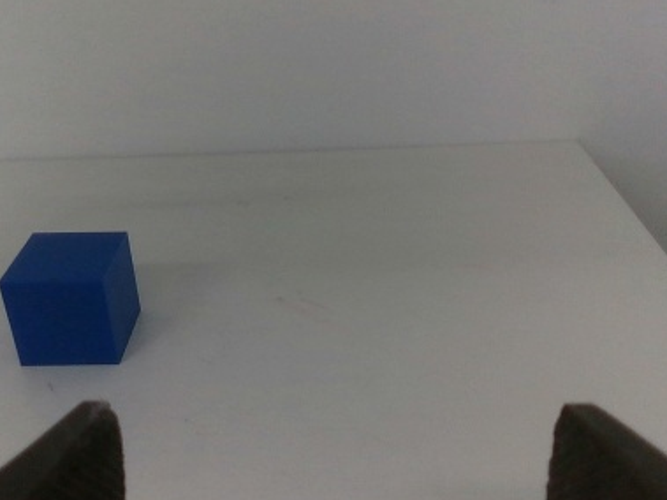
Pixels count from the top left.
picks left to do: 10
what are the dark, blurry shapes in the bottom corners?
the gripper's fingers

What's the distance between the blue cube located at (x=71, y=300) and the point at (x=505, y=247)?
10.5 in

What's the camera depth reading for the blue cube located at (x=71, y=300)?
15.2 in

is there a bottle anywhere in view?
no, there isn't

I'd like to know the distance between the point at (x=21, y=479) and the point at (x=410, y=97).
22.5 in

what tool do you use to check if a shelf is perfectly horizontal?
a spirit level

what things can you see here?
a blue cube on a white surface, with two dark gripper fingers at the bottom edge.

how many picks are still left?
10 picks

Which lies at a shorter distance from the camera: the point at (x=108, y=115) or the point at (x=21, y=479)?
the point at (x=21, y=479)

